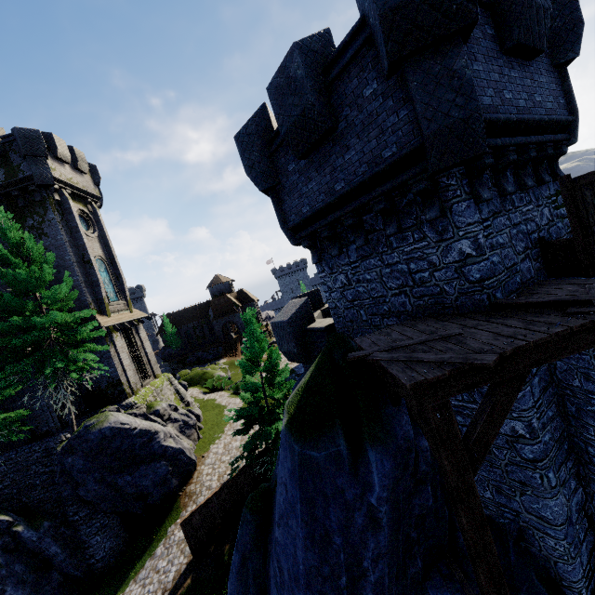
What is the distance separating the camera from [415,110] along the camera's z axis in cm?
498

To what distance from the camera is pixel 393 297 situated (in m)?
7.29

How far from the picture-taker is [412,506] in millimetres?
5902

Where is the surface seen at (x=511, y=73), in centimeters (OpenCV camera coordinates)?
(418, -436, 580)

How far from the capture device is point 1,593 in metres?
14.4

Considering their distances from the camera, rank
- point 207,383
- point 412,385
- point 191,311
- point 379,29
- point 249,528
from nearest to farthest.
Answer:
point 412,385, point 379,29, point 249,528, point 207,383, point 191,311

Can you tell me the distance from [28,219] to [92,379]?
1225 cm

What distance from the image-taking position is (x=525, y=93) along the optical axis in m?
6.04

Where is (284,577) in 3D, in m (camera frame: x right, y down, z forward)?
(-0.28, 6.28, 6.66)

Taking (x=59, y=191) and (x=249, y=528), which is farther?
(x=59, y=191)

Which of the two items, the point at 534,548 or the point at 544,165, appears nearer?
the point at 534,548

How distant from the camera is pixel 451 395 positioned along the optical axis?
3857 millimetres

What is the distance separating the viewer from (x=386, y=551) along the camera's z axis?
17.4 ft

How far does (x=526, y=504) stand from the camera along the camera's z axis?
6148mm

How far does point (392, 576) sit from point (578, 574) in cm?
390

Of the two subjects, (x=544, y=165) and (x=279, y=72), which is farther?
(x=544, y=165)

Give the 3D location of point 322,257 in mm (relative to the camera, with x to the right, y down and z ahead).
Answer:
(749, -1229, 9039)

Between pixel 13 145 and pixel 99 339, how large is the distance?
1434 centimetres

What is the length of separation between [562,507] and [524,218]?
5900 mm

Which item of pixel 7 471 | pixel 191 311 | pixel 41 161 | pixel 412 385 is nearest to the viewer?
pixel 412 385

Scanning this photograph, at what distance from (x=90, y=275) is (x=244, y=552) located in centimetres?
2141

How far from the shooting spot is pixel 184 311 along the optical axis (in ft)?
212

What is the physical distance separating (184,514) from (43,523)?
7732 mm
